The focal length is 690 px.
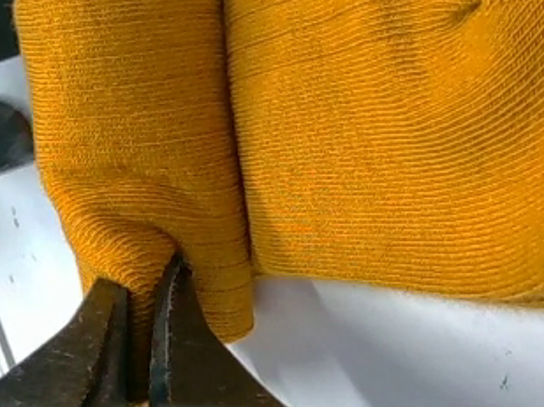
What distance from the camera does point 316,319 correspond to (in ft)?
0.48

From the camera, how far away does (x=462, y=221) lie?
0.336ft

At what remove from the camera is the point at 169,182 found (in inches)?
5.27

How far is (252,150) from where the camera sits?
0.447 ft

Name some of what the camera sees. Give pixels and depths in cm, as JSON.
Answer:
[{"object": "knit", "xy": [442, 37], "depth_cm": 10.0}]

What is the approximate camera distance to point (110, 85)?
0.13 m

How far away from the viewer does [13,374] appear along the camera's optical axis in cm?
8.4

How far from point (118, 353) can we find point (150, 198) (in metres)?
0.05

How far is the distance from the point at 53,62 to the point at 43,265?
17.1 centimetres

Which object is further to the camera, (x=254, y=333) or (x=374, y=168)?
(x=254, y=333)

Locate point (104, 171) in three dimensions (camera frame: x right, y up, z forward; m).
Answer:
(-0.032, 0.006, 0.131)

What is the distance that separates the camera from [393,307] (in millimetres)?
129

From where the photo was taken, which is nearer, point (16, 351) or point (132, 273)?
point (132, 273)

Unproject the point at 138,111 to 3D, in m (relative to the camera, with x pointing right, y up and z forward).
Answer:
(-0.025, 0.017, 0.129)

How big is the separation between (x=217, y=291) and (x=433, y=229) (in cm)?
5.3

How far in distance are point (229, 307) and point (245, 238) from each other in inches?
0.59

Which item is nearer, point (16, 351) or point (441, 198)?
point (441, 198)

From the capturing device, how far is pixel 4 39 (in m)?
0.19
